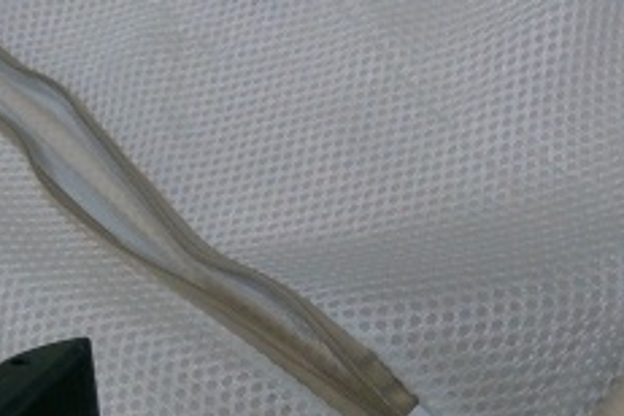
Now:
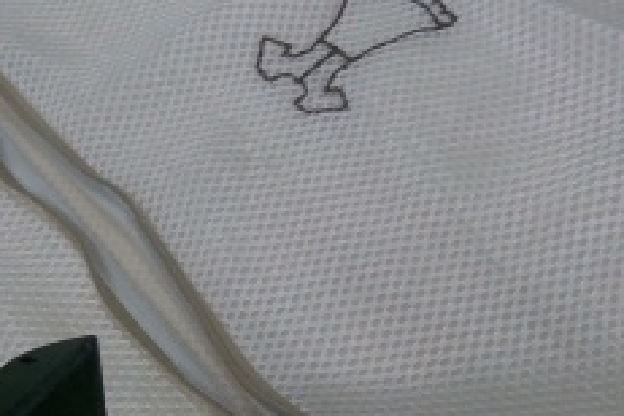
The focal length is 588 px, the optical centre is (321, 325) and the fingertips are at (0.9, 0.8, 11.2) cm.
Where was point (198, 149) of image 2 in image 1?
[130, 35]
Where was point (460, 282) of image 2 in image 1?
[402, 134]
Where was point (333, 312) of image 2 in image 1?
[277, 176]
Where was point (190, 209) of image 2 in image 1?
[126, 93]
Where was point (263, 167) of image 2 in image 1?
[197, 45]
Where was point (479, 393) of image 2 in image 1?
[426, 235]
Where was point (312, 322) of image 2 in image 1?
[256, 189]
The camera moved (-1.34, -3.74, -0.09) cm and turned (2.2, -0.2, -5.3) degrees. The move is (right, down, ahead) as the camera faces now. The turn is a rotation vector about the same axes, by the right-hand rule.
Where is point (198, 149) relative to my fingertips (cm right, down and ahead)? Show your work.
In image 1: (130, 35)
Lens distortion: small
Without the rotation = (130, 35) rotated by (-2.2, 0.2, 5.3) degrees = (162, 47)
Shift in y = 47 - 149 = -102 px
Pixels from centre = 47 - 325 = -278 px
Depth = (focal length × move down - pixels from centre × move ahead) / shift = (588 × (-3.74) - (-278) × (-0.09)) / (-102) = (-2199.12 - 25.02) / (-102) = -2224.14 / (-102) = 21.8 cm
Right of the camera = (x - centre x) × depth / focal length = (198 - 321) × 21.8 / 588 = -4.6 cm
Down from the camera = (y - centre y) × depth / focal length = (149 - 325) × 21.8 / 588 = -6.5 cm
From the fingertips = (right, down, depth) - fingertips = (-4.6, -6.5, 21.8) - (0.9, 0.8, 11.2) = (-5.5, -7.3, 10.6) cm
Between the fingers? no
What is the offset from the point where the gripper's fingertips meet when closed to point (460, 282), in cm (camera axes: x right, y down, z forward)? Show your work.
In image 1: (402, 134)
Lens distortion: small
Without the rotation = (402, 134) rotated by (-2.2, 0.2, 5.3) degrees = (419, 167)
Shift in y = 167 - 282 = -115 px
Pixels from centre = 167 - 325 = -158 px
Depth = (focal length × move down - pixels from centre × move ahead) / shift = (588 × (-3.74) - (-158) × (-0.09)) / (-115) = (-2199.12 - 14.22) / (-115) = -2213.34 / (-115) = 19.2 cm
Right of the camera = (x - centre x) × depth / focal length = (460 - 321) × 19.2 / 588 = 4.5 cm
Down from the camera = (y - centre y) × depth / focal length = (282 - 325) × 19.2 / 588 = -1.4 cm
From the fingertips = (right, down, depth) - fingertips = (4.5, -1.4, 19.2) - (0.9, 0.8, 11.2) = (3.6, -2.2, 8.0) cm
Between the fingers? no
